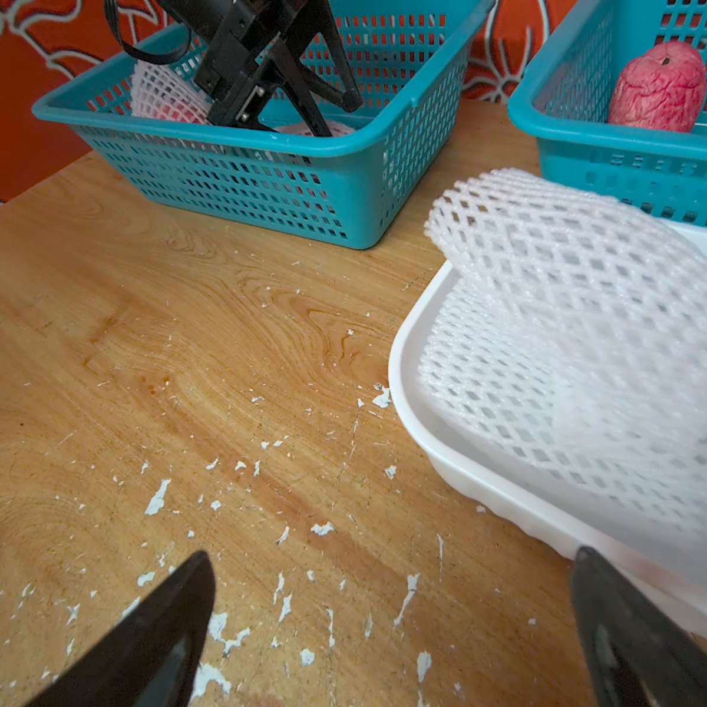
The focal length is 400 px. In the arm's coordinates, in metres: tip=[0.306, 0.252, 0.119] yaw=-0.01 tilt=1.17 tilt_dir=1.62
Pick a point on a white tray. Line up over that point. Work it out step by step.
White tray: pixel (452, 452)
Going straight down, the gripper lands at: (429, 631)
Error right in the picture ≈ 0.017 m
Error up in the picture ≈ 0.045 m
Picture right, in the arm's axes = (cos(yaw), sin(yaw)) = (cos(-0.01), sin(-0.01)) = (1.000, -0.010)
Picture up, in the arm's axes = (-sin(yaw), cos(yaw)) = (0.010, 1.000)
Move = error right × picture right + error up × picture up = 0.017 × (1.000, -0.010) + 0.045 × (0.010, 1.000) = (0.017, 0.045) m
Target = tip + move = (0.306, 0.252) + (0.017, 0.045) = (0.323, 0.297) m
Distance to move = √(0.017² + 0.045²) = 0.048 m
Already lined up (within 0.02 m)? 0.048 ≥ 0.02, so no
